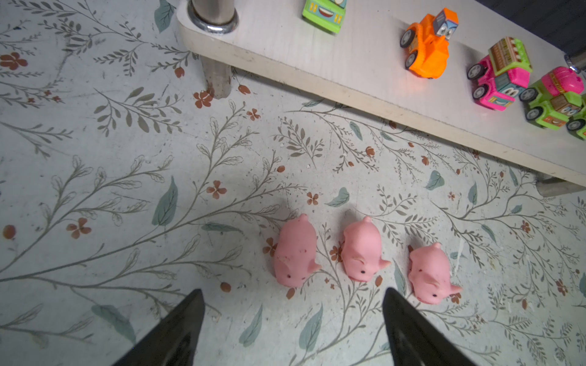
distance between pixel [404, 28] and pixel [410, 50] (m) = 0.038
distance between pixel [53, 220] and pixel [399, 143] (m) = 0.306
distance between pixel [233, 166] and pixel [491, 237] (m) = 0.304
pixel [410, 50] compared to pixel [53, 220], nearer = pixel [53, 220]
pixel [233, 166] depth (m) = 0.176
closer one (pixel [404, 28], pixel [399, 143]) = pixel [404, 28]
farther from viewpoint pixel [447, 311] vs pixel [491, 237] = pixel [491, 237]
